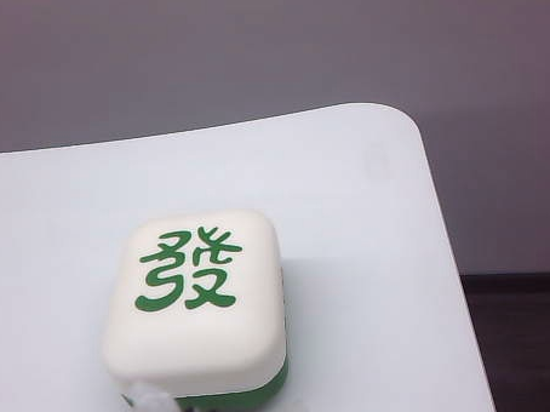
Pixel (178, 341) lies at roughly 24.5 cm from the camera.
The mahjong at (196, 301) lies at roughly 25.6 cm from the camera.
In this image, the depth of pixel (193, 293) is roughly 25.9 cm.
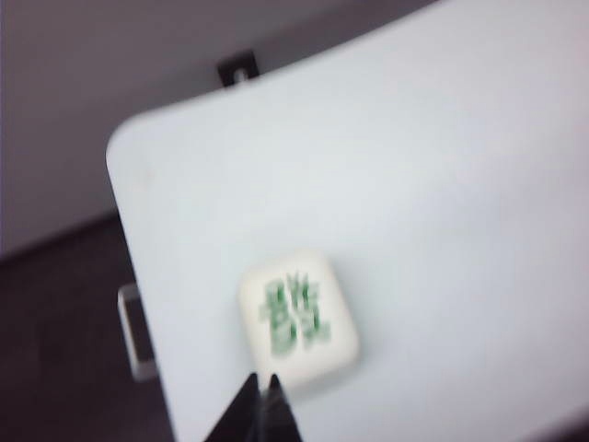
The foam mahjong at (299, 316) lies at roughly 33.1 cm from the camera.
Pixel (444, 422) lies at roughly 34.4 cm from the camera.
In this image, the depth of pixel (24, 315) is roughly 117.7 cm.
